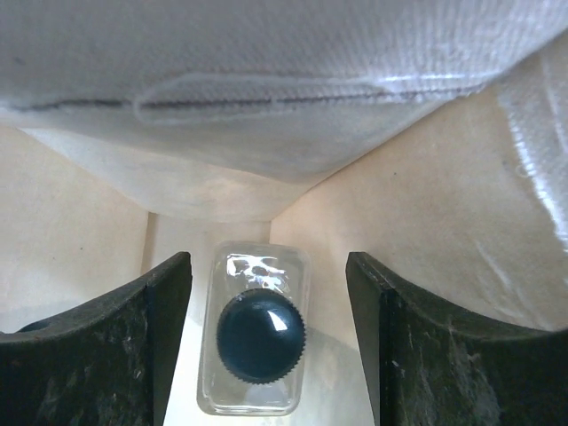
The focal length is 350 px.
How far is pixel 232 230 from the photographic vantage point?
29.2 cm

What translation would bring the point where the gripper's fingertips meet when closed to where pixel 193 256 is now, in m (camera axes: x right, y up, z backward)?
(-0.070, -0.016, -0.142)

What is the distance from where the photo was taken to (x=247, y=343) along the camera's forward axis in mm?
133

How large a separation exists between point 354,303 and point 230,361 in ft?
0.17

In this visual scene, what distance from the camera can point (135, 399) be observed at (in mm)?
90

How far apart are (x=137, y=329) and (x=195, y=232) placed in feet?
0.67

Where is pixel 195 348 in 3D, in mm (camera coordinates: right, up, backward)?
(-75, -111, -289)

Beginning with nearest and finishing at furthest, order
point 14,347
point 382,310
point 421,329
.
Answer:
point 14,347 < point 421,329 < point 382,310

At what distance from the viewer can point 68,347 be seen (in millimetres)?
63

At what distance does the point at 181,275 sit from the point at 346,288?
7.3cm

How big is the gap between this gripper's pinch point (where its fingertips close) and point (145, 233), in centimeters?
16.7

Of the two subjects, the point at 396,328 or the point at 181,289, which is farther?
the point at 181,289

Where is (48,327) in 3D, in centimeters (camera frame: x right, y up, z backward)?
(-5.0, -2.4, -7.2)

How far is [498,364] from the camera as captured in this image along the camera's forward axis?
51 millimetres

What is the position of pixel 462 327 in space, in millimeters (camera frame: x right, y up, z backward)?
(36, -23, -70)

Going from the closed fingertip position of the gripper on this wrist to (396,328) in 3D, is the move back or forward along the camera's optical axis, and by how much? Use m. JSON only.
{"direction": "back", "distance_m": 0.058}

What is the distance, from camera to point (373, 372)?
0.365ft

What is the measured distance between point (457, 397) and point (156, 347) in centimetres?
8.3

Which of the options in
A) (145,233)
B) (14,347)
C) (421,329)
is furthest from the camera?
(145,233)

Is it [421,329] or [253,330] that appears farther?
[253,330]

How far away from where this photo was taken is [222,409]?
145 mm

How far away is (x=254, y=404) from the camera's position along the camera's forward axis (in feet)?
0.48

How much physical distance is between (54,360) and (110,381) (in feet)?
0.07

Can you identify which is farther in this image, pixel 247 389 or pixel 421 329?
pixel 247 389

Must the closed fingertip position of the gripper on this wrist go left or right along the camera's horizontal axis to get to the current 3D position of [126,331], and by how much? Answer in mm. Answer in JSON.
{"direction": "left", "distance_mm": 32}

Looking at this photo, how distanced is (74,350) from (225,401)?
0.10 m

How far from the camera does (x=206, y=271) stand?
0.961 ft
